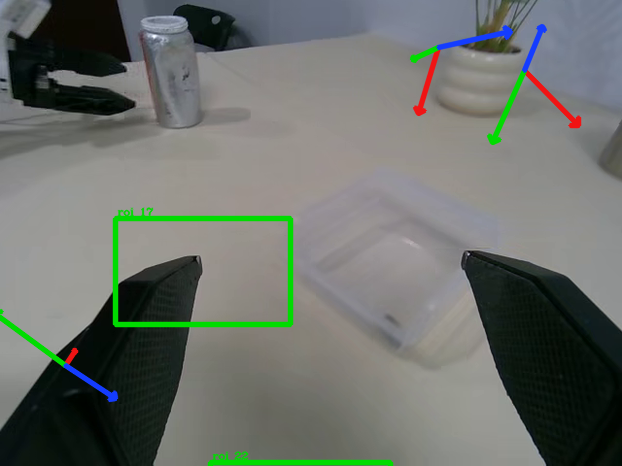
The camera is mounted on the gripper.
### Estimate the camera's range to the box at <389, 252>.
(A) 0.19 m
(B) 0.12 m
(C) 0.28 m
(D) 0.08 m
C

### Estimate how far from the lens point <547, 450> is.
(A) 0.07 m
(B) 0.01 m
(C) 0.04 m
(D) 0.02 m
A

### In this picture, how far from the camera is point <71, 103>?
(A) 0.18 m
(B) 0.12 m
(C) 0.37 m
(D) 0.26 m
C

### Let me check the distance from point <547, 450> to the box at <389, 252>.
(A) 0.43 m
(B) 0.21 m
B

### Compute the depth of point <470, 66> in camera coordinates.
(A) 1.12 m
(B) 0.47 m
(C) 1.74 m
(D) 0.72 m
B

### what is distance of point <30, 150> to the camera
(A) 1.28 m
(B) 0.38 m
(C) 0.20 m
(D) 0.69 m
B

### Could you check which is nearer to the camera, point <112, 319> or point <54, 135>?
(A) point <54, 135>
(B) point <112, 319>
B

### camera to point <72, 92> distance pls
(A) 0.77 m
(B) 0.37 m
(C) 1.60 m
B

